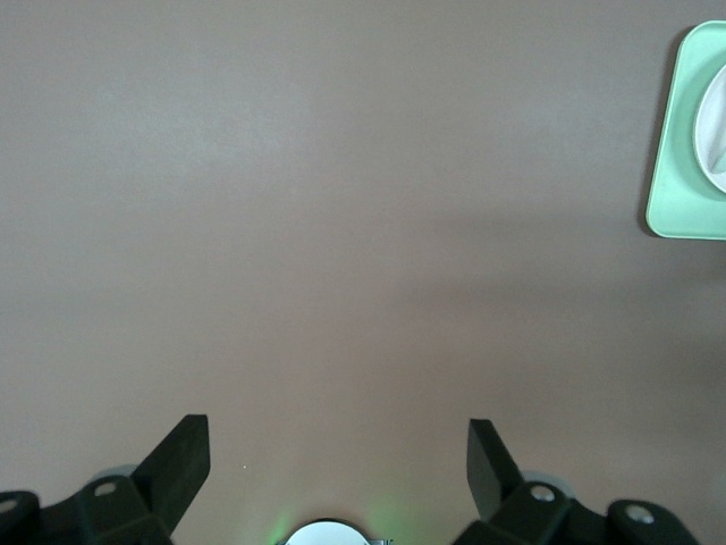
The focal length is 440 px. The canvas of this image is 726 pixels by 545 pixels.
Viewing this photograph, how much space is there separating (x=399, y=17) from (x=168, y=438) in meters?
0.556

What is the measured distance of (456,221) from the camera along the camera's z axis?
59.5 cm

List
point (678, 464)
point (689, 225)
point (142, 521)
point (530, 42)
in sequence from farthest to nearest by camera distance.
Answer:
point (678, 464)
point (689, 225)
point (530, 42)
point (142, 521)

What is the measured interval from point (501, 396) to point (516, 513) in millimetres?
589

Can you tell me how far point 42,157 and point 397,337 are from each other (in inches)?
20.85

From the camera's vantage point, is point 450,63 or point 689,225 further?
point 689,225

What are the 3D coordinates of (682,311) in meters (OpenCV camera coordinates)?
(0.455, 0.049, 0.628)

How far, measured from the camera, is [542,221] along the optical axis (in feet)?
1.956

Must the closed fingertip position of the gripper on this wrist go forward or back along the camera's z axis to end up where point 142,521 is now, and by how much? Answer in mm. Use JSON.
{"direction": "back", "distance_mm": 74}

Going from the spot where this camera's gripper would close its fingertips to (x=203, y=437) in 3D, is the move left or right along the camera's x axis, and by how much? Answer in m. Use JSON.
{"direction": "left", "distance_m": 0.045}

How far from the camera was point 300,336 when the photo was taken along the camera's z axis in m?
0.627

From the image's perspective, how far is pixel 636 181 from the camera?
1.922ft

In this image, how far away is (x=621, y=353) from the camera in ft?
2.101

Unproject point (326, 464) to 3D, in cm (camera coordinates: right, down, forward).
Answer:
(-6.2, 28.8, 67.3)

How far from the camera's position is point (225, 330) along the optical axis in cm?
62.4

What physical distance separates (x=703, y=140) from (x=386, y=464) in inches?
24.68

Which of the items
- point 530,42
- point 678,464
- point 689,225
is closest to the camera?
point 530,42

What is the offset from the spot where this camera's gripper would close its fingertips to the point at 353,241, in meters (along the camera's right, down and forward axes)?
(-0.008, -0.111, 0.434)

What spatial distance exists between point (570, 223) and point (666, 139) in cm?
15.9

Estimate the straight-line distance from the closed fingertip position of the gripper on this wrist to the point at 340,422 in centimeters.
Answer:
51.8

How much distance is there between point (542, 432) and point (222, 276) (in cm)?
52.6

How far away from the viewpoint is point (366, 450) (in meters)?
0.668

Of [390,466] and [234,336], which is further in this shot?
[390,466]

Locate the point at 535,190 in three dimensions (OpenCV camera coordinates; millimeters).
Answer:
(227, -117, 587)

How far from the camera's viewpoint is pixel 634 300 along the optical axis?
623mm

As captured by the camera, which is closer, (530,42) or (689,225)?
(530,42)

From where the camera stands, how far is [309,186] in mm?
581
